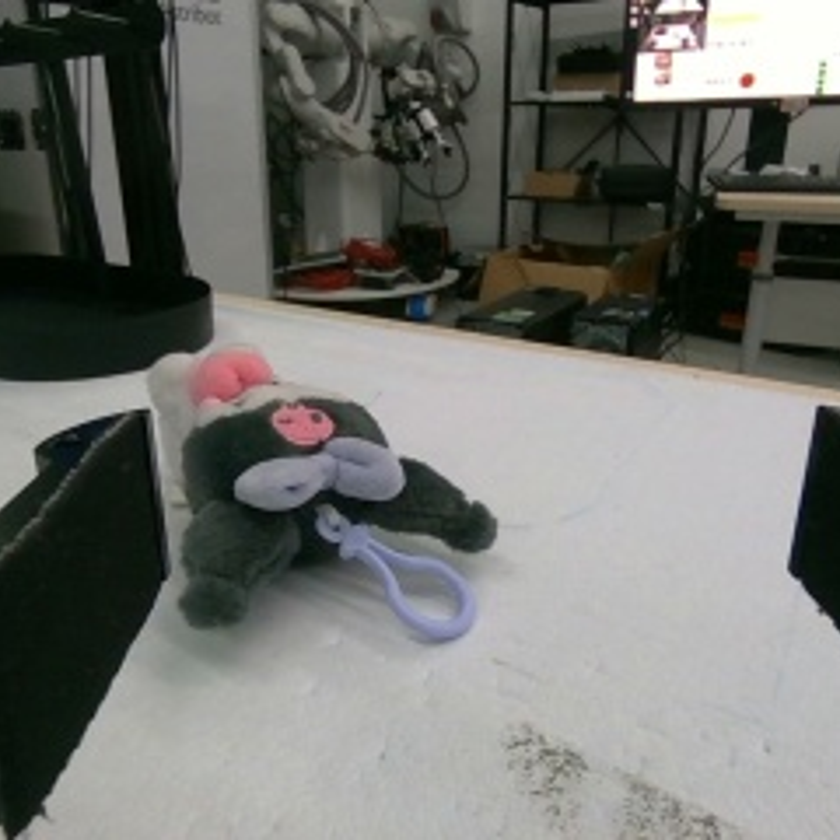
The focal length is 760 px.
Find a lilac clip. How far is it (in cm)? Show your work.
Pixel: (351, 533)
Edges: (316, 521), (470, 624)
Size in the image = sqrt((470 - 316)^2 + (624 - 521)^2) = 185 px
Physical size: about 5.2 cm
Distance = focal length * physical size / size in the image = 760 * 5.2 / 185 = 21.4 cm
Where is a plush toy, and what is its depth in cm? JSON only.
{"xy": [292, 470], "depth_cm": 21.0}
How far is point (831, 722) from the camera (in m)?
0.178
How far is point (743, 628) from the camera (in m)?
0.211
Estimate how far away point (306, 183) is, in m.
3.066
